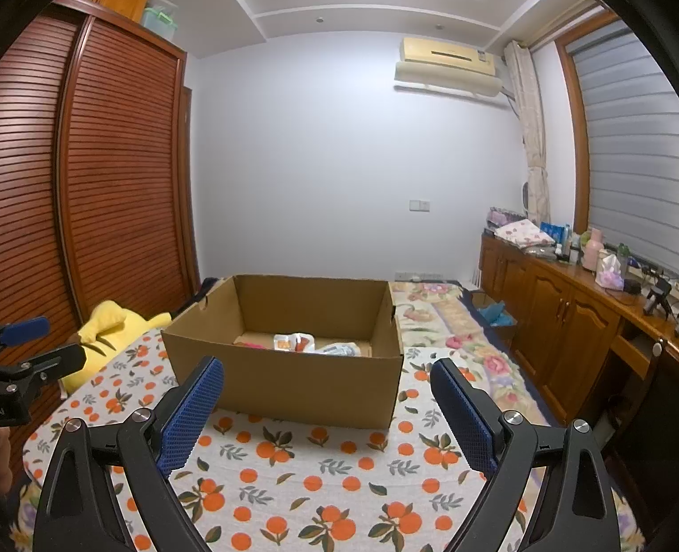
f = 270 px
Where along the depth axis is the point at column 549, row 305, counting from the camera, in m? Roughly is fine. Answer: 1.28 meters.
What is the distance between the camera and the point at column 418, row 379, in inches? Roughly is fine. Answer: 16 inches.
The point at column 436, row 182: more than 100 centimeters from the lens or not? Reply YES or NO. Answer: YES.
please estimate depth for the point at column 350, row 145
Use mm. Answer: 2111 millimeters.
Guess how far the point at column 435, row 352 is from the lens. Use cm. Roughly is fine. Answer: 48 centimeters.
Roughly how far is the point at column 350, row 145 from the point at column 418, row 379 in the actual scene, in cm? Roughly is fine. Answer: 212 centimeters.
